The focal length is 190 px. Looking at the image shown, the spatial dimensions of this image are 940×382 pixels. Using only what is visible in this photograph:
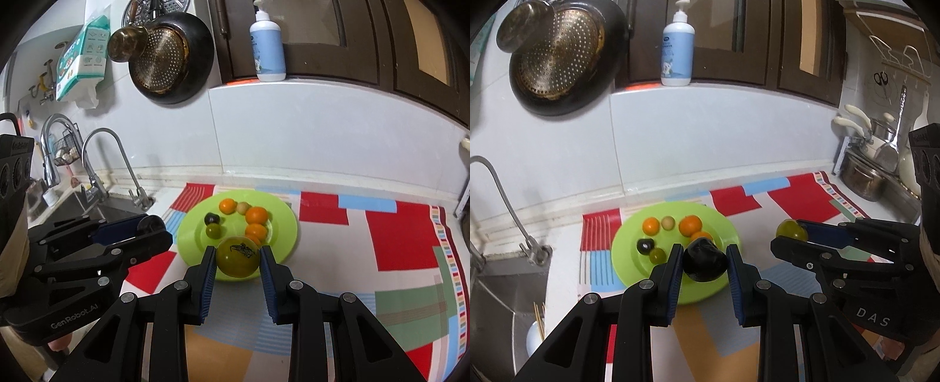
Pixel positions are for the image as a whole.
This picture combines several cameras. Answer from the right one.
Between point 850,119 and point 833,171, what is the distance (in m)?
0.22

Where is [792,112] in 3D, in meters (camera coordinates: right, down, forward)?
(0.227, -0.206, 0.417)

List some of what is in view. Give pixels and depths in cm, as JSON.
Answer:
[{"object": "dark fruit", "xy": [705, 264], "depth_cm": 10.2}]

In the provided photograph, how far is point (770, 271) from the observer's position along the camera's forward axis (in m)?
0.28

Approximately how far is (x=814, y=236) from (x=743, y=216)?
0.834ft

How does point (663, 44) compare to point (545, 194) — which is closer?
point (663, 44)

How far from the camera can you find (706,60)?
13.52 inches

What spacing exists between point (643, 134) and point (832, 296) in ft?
1.15

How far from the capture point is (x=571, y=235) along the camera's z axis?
1.020 ft

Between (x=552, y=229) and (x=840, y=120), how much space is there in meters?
0.85

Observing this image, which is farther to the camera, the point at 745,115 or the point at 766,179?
the point at 766,179

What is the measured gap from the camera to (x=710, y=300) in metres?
0.23

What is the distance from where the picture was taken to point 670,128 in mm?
339

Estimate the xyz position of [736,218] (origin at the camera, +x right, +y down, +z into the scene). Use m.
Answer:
(0.064, 0.057, 0.384)

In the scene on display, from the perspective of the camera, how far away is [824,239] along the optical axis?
0.431 ft

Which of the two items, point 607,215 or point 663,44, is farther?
point 607,215

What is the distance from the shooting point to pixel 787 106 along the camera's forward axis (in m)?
0.40

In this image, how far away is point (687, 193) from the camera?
0.41 m
